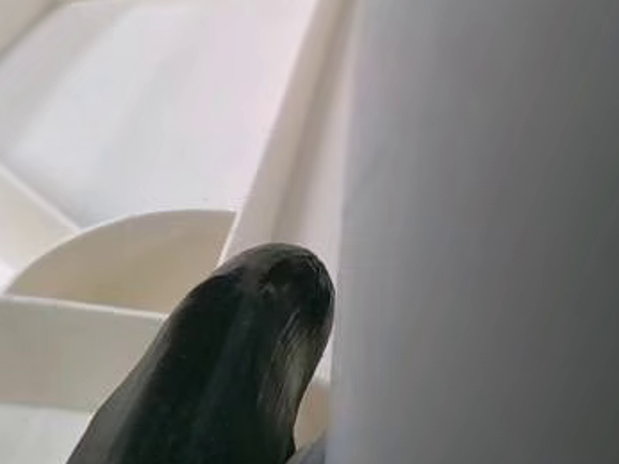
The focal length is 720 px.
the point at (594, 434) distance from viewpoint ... 5.9 centimetres.
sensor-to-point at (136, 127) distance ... 25.2 centimetres.
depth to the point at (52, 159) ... 24.2 centimetres.
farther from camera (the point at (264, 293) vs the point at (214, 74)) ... The point at (214, 74).
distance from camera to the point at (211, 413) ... 6.4 centimetres.
